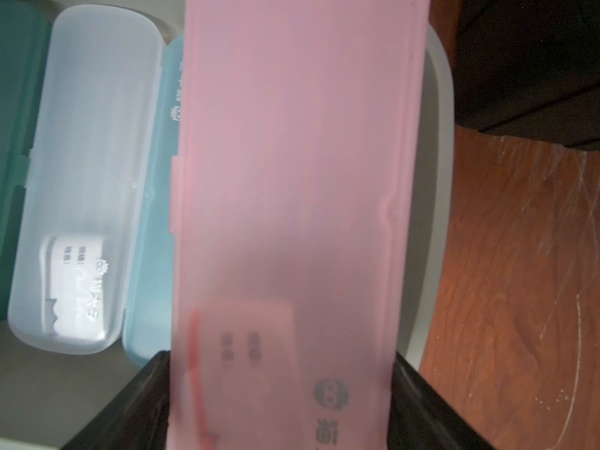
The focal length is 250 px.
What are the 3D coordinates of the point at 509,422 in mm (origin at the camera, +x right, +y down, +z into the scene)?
(168, 149, 219)

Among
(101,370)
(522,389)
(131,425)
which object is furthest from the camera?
(522,389)

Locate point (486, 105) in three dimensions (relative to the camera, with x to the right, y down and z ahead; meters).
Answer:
(0.121, -0.073, 0.174)

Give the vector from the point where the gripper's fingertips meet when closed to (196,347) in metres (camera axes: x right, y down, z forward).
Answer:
(-0.027, -0.013, -0.015)

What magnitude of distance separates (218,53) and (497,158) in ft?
0.767

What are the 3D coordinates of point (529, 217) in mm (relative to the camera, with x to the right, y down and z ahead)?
(188, -6, 224)

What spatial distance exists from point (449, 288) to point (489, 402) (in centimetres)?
9.2

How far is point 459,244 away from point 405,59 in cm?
17.5

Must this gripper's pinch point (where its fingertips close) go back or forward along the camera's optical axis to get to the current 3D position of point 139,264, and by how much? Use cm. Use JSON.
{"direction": "forward", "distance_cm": 6.6}

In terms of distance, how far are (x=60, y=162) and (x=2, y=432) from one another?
5.58 inches

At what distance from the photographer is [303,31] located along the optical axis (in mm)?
83

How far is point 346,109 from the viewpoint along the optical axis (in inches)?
3.28

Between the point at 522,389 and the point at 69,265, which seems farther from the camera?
the point at 522,389

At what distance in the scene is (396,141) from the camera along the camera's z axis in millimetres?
84

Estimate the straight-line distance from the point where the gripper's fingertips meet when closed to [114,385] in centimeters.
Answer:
13.0

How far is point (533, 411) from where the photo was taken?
222 mm

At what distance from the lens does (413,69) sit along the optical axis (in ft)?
0.273

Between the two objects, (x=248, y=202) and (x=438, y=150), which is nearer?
(x=248, y=202)

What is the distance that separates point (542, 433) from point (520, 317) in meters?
0.090

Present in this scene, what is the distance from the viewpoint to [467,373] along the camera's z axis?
0.703ft

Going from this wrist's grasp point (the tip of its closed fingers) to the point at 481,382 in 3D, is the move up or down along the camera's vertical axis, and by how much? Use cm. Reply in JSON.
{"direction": "down", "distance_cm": 6.8}

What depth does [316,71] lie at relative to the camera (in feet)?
0.273

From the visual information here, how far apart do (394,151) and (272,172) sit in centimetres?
4.0

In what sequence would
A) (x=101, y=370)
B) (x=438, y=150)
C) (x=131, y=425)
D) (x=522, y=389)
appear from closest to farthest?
(x=131, y=425) < (x=438, y=150) < (x=101, y=370) < (x=522, y=389)

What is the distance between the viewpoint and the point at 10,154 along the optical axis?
14.8cm

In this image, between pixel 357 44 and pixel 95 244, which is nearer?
pixel 357 44

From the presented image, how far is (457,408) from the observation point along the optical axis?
0.212 meters
